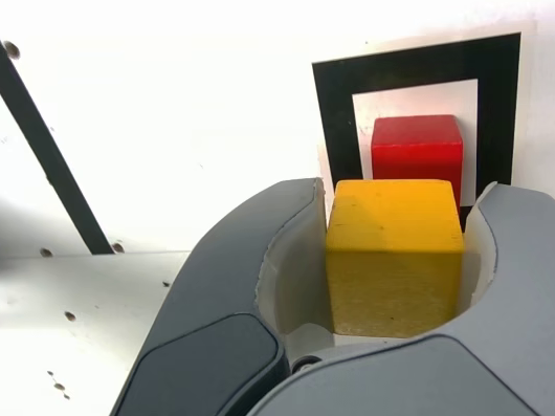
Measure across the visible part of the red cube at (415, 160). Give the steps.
Real size ~ 3.9 cm
Opposite edges: (372, 160), (462, 160)
Size in the image = 462 - 372 = 90 px
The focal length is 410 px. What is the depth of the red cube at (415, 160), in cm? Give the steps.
Depth = focal length * real size / size in the image = 410 * 3.9 / 90 = 17.8 cm
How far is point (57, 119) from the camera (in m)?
0.245
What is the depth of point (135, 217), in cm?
27.6
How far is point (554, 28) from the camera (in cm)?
18.0
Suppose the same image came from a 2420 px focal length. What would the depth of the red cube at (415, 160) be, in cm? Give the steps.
Depth = focal length * real size / size in the image = 2420 * 3.9 / 90 = 104.9 cm
